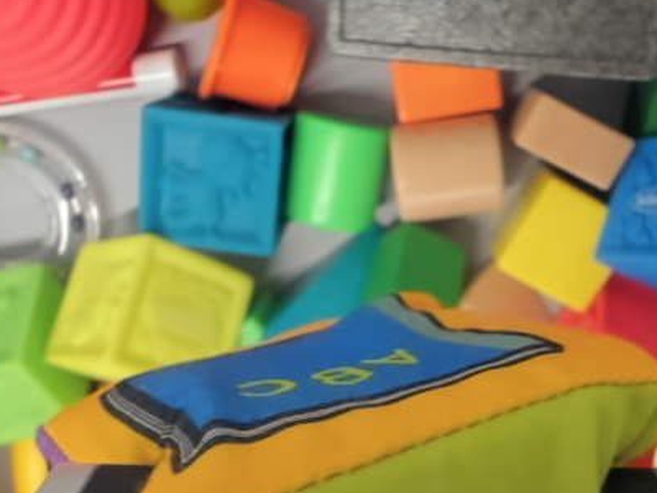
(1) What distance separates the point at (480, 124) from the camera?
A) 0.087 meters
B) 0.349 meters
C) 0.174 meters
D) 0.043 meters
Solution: B
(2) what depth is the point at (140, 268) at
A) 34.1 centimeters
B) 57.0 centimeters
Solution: A
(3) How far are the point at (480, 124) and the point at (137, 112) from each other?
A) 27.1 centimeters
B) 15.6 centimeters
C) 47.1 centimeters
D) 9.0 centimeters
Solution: B
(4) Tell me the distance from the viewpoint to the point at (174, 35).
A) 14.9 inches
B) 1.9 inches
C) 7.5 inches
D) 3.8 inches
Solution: A
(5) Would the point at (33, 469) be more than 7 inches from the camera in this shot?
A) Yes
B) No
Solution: A
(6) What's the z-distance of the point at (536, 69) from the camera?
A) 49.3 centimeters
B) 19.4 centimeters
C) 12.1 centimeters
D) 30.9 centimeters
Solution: D
